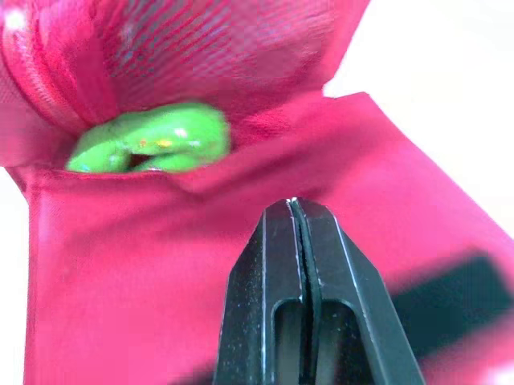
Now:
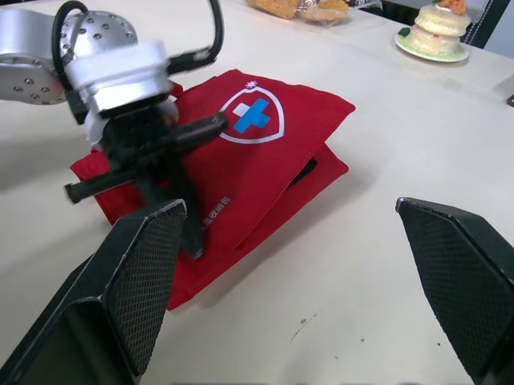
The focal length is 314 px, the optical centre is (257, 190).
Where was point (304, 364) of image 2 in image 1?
out of view
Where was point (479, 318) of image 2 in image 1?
on the gripper
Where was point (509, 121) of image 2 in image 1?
out of view
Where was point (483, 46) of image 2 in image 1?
out of view
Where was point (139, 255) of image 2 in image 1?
on the gripper
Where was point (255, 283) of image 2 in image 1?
out of view
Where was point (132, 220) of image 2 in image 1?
on the gripper
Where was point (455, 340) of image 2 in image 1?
on the gripper
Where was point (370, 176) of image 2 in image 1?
out of view
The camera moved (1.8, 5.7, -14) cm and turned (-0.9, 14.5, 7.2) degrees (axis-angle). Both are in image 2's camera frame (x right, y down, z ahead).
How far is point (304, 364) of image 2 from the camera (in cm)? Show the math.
Same point in image 1: out of view, so can't triangulate
Depth by eye ≈ 18.2 cm
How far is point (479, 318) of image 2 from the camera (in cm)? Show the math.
Same point in image 1: it moves with the camera, so can't triangulate
Depth by eye ≈ 6.6 cm
